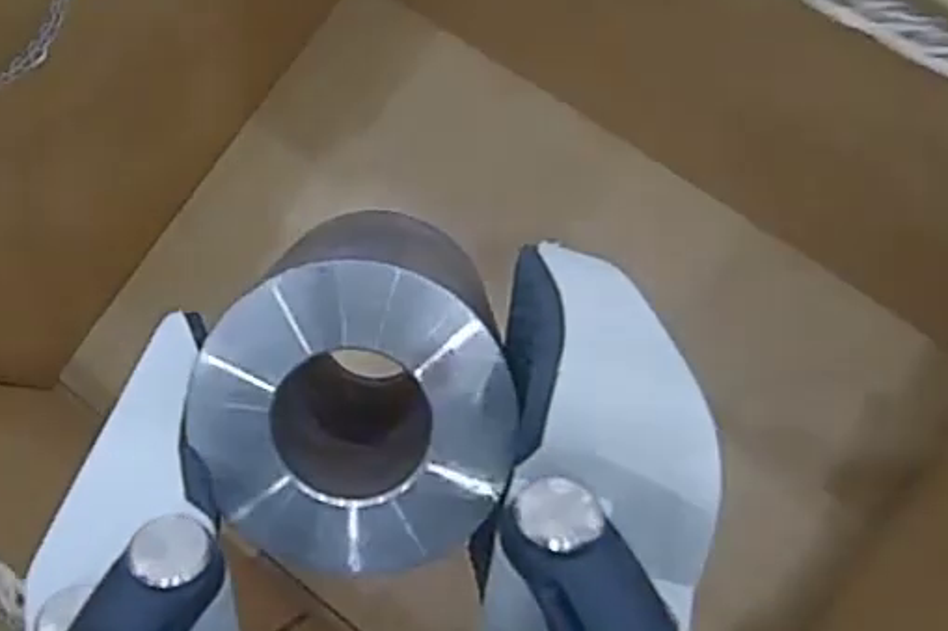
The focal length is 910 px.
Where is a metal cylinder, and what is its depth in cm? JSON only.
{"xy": [306, 447], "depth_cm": 10.7}
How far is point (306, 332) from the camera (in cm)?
10.7
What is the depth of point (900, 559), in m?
0.276
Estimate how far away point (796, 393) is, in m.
0.331
